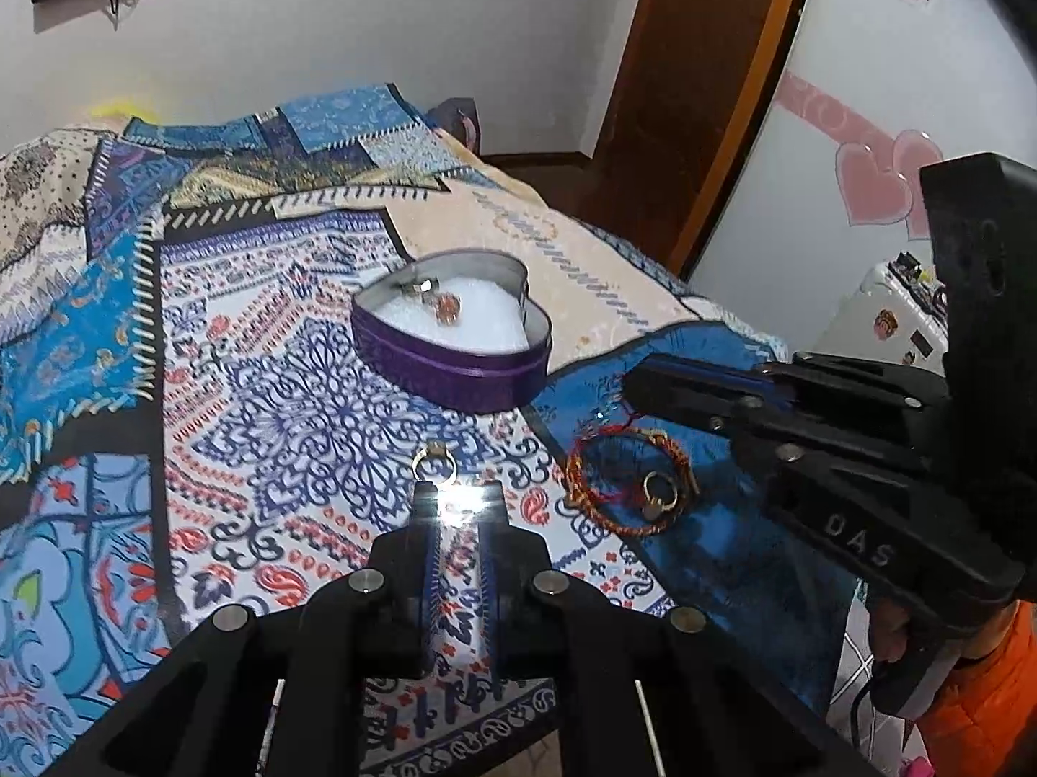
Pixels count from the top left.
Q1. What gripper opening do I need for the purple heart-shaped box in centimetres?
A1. Looks like 9.7 cm.

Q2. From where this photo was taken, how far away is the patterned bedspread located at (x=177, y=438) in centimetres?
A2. Roughly 16.4 cm from the viewpoint.

